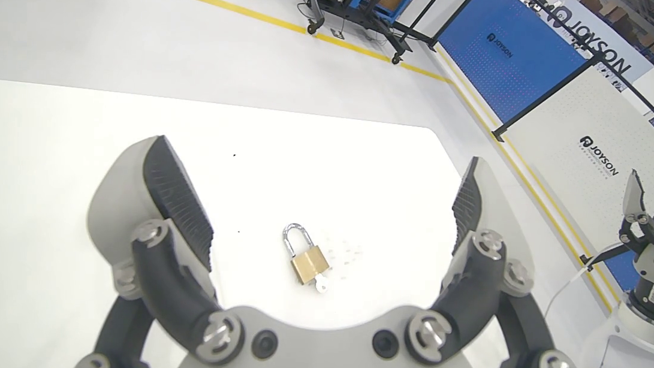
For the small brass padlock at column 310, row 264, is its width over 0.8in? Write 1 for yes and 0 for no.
1

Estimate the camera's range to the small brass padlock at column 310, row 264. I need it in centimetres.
Close to 37.1cm.

